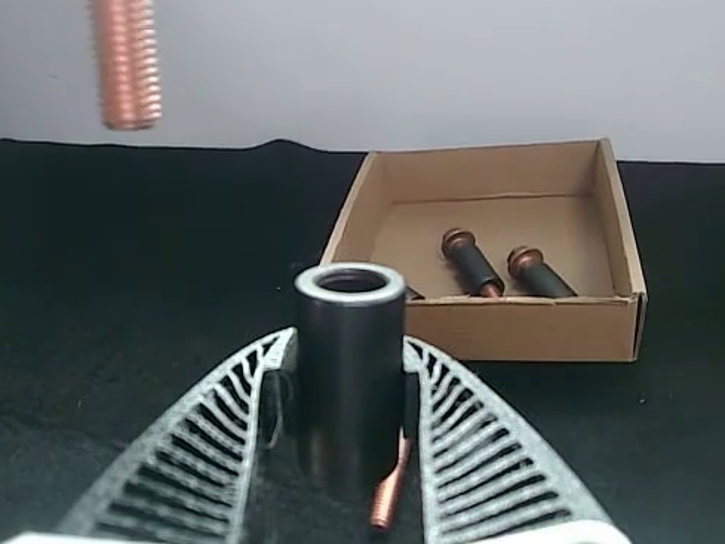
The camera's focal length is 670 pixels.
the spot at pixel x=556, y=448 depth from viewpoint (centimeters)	30
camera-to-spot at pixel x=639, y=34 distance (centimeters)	41
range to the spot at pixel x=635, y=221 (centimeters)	42
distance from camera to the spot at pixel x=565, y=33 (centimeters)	43
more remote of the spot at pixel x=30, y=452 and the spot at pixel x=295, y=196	spot at pixel x=295, y=196
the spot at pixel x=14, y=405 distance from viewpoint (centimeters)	38
